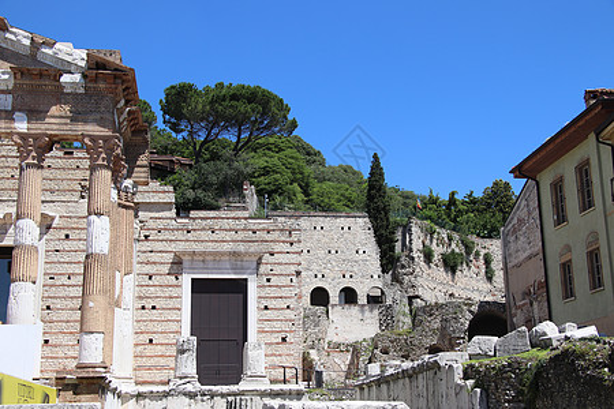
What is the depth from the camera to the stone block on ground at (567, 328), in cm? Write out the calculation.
Edge pixels: (559, 331), (577, 325)
Actual size across the line of sight ≈ 29.0 cm
Size in pixels = √((577 - 559)² + (331 - 325)²) = 19 px
Focal length ≈ 790 px
Distance from the camera = focal length · actual size / size in pixels = 790 · 29.0 / 19 = 1205.8 cm
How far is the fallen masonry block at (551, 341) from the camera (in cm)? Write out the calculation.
Edge pixels: (539, 343), (564, 338)
Actual size across the line of sight ≈ 34.3 cm
Size in pixels = √((564 - 539)² + (343 - 338)²) = 25 px
Distance from the camera = focal length · actual size / size in pixels = 790 · 34.3 / 25 = 1083.9 cm
